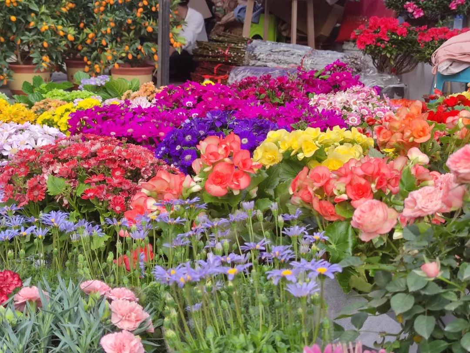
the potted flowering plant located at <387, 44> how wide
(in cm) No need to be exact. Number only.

37

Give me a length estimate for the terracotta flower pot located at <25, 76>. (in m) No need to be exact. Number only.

0.24

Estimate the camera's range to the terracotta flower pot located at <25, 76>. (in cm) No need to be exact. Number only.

463

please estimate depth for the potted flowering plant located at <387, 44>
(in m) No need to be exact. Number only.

4.36

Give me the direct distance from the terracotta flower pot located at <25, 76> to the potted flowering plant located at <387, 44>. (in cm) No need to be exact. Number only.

206

